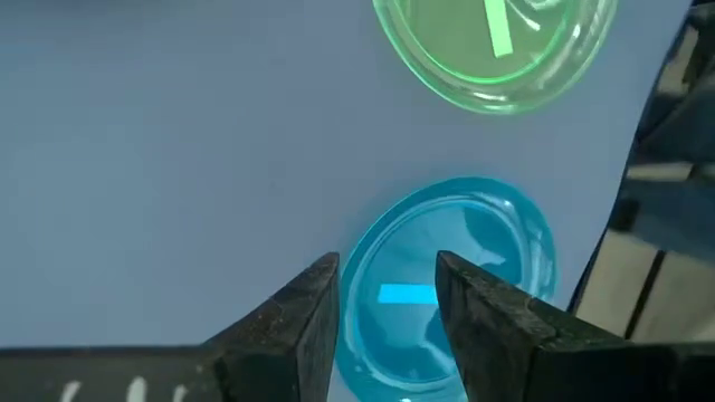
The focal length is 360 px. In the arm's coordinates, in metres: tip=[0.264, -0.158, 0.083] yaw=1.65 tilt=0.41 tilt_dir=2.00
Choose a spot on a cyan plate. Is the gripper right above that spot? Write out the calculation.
Cyan plate: pixel (453, 229)
Going straight down, the gripper lands at: (318, 210)
Offset right in the image ≈ 0.081 m
Offset up in the image ≈ -0.019 m
Image right, in the arm's axes = (cos(yaw), sin(yaw)) = (cos(1.65), sin(1.65)) = (-0.079, 0.997)
Image up, in the arm's axes = (-sin(yaw), cos(yaw)) = (-0.997, -0.079)
Move = offset right * image right + offset up * image up = 0.081 * (-0.079, 0.997) + (-0.019) * (-0.997, -0.079) = (0.013, 0.082) m
Goal = tip + move = (0.264, -0.158) + (0.013, 0.082) = (0.277, -0.076) m
Length of the move = sqrt(0.013^2 + 0.082^2) = 0.083 m
Lined up (within 0.02 m)? 0.083 >= 0.02, so no
